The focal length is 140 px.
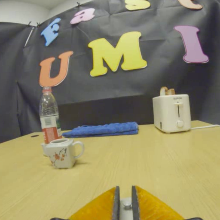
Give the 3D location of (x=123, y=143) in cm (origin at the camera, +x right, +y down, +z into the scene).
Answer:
(4.4, 12.8, 44.9)

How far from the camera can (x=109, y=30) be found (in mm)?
843

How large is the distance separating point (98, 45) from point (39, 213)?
99.5 cm

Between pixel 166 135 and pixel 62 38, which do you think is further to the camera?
pixel 62 38

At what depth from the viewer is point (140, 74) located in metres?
0.757

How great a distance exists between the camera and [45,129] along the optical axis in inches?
15.45

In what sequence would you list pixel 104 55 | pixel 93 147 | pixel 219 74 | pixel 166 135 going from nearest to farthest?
pixel 93 147 → pixel 166 135 → pixel 219 74 → pixel 104 55

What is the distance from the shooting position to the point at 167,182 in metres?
0.183

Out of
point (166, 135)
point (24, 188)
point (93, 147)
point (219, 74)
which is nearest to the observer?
point (24, 188)

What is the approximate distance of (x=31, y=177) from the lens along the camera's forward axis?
0.246 meters

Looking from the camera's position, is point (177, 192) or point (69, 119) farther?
point (69, 119)

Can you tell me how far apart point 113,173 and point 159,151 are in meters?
0.150

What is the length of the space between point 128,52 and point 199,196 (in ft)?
2.789

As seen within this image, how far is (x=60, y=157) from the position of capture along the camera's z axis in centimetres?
28.7

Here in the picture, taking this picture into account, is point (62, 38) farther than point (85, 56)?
Yes

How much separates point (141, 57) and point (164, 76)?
192 mm

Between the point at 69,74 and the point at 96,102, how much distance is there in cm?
32.4

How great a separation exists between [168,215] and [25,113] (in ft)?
3.973

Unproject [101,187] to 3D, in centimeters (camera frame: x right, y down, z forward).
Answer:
(-1.9, 14.5, 19.7)

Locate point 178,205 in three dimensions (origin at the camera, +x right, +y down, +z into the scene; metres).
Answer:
(0.086, 0.137, 0.121)

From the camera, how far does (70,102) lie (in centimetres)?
89.6

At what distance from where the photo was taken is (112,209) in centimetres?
8.4

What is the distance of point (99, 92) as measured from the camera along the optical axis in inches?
33.02
